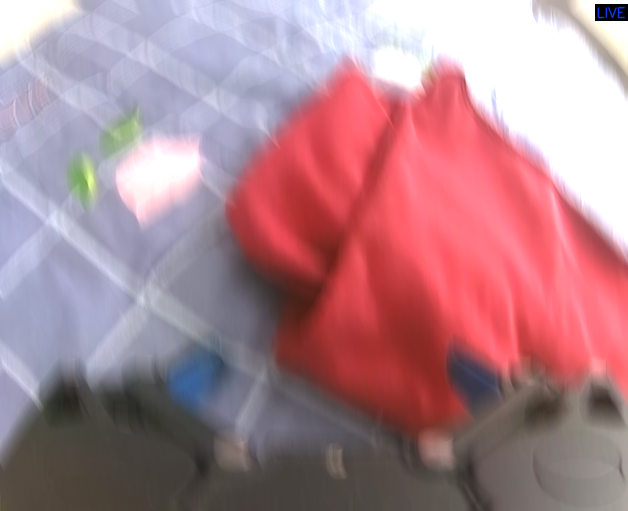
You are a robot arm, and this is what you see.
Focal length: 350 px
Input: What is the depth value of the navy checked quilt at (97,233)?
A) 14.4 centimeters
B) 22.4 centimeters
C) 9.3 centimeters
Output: A
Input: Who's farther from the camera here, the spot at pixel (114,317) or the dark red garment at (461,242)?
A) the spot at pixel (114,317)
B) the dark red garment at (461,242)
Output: B
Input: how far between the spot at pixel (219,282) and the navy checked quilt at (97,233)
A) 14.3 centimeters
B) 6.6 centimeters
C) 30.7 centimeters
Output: B
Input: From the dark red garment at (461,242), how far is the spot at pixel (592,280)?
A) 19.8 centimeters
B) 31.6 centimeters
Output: A
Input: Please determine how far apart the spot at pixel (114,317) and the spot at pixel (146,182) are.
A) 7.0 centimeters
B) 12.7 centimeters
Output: A
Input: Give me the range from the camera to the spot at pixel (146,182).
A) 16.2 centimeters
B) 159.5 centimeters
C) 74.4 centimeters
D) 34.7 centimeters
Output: A
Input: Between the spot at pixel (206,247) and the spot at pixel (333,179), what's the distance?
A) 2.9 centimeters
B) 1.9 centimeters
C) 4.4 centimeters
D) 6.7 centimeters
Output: D
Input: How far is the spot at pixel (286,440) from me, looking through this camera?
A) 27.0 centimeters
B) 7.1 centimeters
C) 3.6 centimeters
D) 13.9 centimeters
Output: D
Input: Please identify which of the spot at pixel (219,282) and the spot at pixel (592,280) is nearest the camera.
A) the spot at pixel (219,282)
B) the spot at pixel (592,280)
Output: A
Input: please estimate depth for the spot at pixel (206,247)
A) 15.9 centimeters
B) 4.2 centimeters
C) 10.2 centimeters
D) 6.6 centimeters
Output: A
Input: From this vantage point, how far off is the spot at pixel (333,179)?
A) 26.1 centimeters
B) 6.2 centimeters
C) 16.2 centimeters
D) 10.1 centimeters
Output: C
